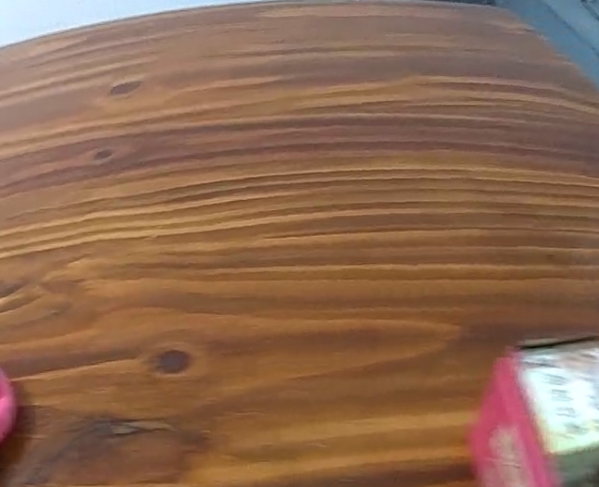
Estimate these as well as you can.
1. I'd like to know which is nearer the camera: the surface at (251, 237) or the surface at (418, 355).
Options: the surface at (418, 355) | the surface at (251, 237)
the surface at (418, 355)
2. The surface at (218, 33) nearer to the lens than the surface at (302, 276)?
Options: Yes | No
No
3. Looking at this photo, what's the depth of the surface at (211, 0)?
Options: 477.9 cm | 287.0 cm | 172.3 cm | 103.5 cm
172.3 cm
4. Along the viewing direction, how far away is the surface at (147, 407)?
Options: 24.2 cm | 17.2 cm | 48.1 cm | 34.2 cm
24.2 cm
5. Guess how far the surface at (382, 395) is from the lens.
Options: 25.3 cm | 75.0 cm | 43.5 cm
25.3 cm
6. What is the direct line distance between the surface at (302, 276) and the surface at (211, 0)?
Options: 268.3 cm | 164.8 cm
164.8 cm
